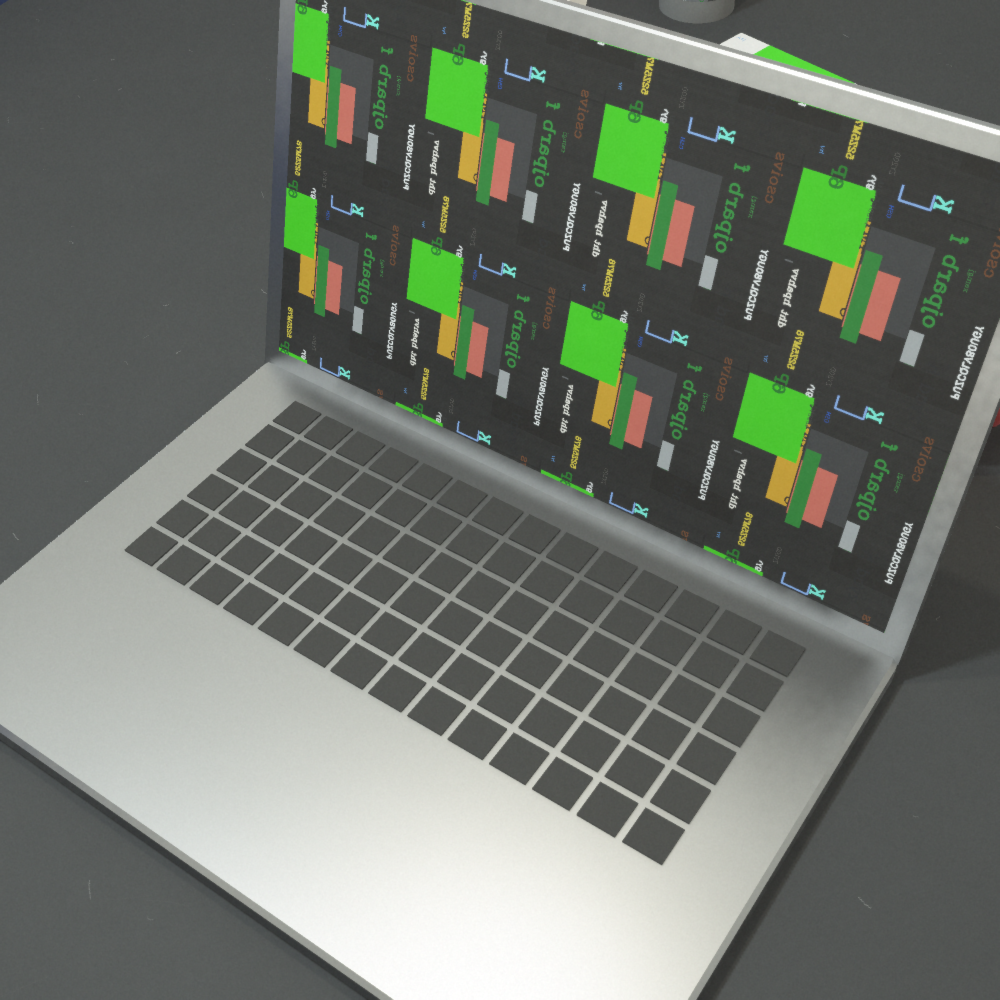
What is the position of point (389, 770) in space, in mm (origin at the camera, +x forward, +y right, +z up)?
(494, -41, -99)

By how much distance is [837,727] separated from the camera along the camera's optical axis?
1.641 feet

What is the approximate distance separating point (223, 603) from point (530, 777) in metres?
0.151

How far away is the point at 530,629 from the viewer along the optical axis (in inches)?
21.10

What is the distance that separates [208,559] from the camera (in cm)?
56.7

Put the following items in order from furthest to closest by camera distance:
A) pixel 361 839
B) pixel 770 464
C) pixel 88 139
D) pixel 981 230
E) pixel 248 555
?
1. pixel 88 139
2. pixel 248 555
3. pixel 770 464
4. pixel 361 839
5. pixel 981 230

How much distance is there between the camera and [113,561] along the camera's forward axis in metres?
0.569

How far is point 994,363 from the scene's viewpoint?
0.453 meters

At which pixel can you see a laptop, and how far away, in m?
(534, 501), 0.584 m

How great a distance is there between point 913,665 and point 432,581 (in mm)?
195

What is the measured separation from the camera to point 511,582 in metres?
0.553

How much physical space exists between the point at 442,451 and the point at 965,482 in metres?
0.232

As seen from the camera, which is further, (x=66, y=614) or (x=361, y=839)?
(x=66, y=614)

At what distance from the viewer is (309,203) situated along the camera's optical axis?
0.598 meters

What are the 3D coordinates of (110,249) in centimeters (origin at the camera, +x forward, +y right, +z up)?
(74.2, -21.5, 13.8)

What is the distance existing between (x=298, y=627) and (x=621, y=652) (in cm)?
12.9

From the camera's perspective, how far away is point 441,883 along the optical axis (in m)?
0.463

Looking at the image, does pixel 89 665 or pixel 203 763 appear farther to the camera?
pixel 89 665
